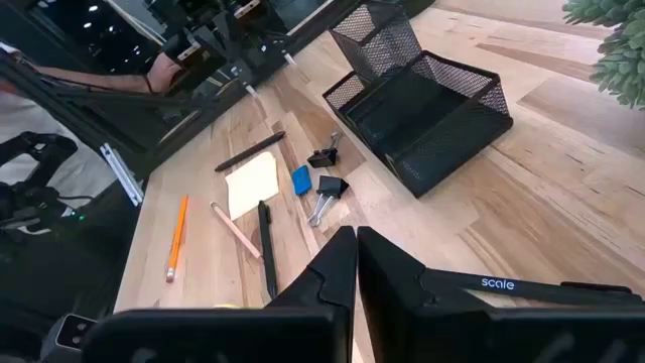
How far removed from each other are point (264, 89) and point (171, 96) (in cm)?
19.8

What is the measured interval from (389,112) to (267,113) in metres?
0.310

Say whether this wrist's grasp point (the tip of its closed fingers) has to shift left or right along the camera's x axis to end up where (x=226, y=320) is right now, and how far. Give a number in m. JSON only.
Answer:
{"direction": "left", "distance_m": 0.021}

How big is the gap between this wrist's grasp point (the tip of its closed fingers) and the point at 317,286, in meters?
0.046

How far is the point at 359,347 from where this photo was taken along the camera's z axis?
0.748 ft

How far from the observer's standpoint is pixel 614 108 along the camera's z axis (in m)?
0.234

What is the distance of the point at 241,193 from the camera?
447mm

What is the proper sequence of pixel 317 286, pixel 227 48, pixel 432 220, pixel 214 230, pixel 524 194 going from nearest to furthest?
pixel 317 286
pixel 524 194
pixel 432 220
pixel 214 230
pixel 227 48

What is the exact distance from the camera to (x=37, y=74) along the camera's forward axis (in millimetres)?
594

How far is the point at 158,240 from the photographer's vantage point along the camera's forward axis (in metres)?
0.508

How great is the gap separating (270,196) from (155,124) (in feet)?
1.747

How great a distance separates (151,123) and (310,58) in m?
0.423

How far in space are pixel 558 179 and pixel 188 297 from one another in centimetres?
37.8

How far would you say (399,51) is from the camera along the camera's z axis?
31.6cm

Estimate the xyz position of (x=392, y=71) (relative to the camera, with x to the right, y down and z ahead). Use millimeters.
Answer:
(64, -111, 327)

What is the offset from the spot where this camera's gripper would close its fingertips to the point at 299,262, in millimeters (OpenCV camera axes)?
(-38, 58, 204)

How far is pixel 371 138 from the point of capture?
0.340m

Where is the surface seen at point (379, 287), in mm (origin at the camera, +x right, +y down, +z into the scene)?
(12, 25, 76)

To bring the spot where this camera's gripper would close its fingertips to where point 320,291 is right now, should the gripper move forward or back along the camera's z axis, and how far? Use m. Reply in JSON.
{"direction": "back", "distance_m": 0.046}

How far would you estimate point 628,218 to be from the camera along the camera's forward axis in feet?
0.617

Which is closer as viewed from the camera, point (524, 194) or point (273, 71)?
point (524, 194)

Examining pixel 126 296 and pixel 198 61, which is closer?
pixel 126 296

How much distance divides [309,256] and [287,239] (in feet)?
0.140

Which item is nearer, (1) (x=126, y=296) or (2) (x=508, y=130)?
(2) (x=508, y=130)

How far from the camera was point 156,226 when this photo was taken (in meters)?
0.549

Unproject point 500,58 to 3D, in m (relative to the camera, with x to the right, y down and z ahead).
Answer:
(0.179, -0.128, 0.337)

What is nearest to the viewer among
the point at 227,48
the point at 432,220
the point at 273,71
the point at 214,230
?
the point at 432,220
